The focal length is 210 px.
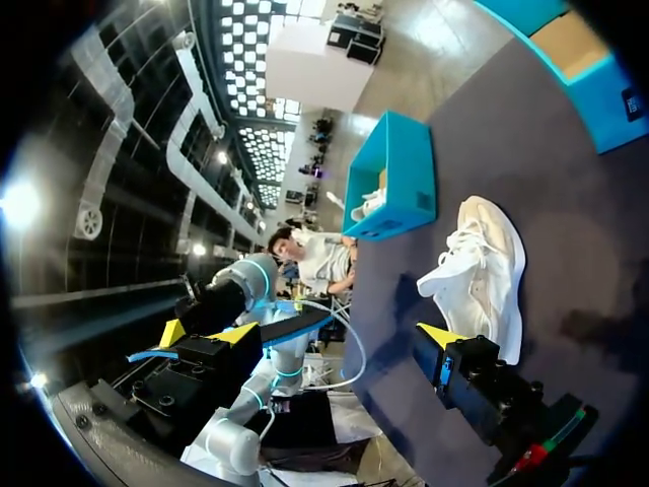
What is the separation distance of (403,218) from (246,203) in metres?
8.28

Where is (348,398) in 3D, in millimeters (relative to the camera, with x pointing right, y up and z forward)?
(57, -892, 1057)

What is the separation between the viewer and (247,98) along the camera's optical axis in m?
5.16

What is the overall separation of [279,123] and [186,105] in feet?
10.98

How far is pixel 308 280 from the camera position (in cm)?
174.0

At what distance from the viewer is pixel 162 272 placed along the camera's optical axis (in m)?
4.69

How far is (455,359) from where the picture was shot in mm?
66

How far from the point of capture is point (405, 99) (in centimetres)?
226.9

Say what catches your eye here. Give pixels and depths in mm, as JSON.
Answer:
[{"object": "sneaker", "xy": [486, 266], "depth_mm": 228}]

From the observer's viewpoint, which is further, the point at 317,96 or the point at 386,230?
the point at 317,96

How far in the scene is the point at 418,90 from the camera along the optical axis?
76.48 inches

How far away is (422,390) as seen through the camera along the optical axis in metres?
0.39

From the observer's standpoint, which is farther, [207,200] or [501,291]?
[207,200]

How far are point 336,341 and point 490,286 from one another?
3.67 meters

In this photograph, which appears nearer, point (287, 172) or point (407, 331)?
point (407, 331)

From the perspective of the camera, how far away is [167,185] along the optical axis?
4.29 m

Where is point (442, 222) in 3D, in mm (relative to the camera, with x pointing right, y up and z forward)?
(240, 62, 450)

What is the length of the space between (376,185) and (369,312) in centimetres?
50.7
